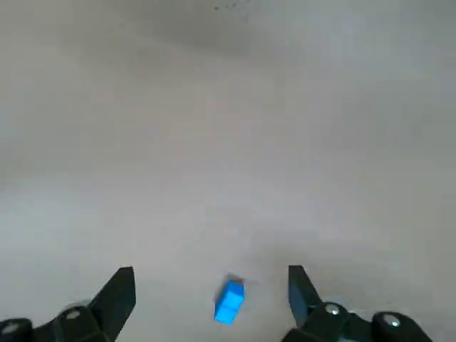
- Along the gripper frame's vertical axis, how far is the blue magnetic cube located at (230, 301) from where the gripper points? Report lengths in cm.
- 10.1 centimeters down
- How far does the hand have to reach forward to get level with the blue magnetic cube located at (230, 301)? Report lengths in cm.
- 13.1 centimeters
